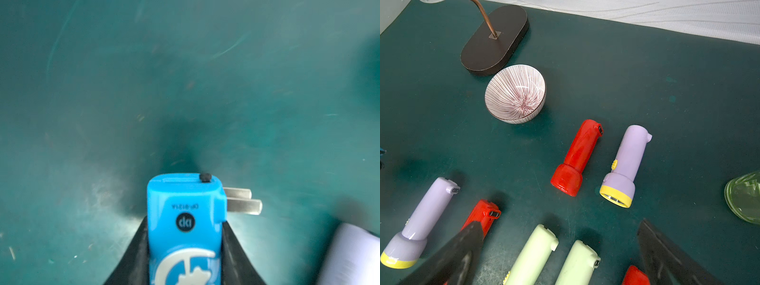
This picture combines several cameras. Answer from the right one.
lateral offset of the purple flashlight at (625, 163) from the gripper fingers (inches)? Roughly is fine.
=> From here, 4 inches to the right.
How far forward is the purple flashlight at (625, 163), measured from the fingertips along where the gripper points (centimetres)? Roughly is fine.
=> Something like 15 centimetres.
